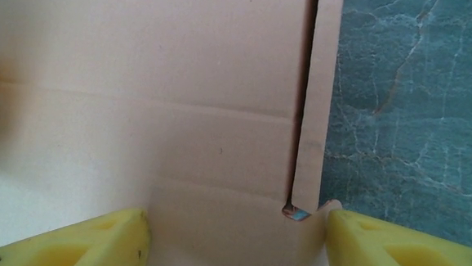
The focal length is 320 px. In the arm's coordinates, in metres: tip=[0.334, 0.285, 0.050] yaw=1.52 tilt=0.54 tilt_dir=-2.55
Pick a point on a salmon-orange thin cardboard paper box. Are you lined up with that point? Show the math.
Salmon-orange thin cardboard paper box: at (149, 37)
Going straight down, the gripper lands at: (236, 224)
Offset right in the image ≈ -0.022 m
Offset up in the image ≈ 0.054 m
Image right, in the arm's axes = (cos(yaw), sin(yaw)) = (cos(1.52), sin(1.52)) = (0.051, 0.999)
Image up, in the arm's axes = (-sin(yaw), cos(yaw)) = (-0.999, 0.051)
Move = offset right · image right + offset up · image up = -0.022 · (0.051, 0.999) + 0.054 · (-0.999, 0.051) = (-0.055, -0.019) m
Goal = tip + move = (0.334, 0.285) + (-0.055, -0.019) = (0.279, 0.266) m
Distance to move = √((-0.055)² + (-0.019)²) = 0.058 m
Lined up (within 0.02 m)? 0.058 ≥ 0.02, so no
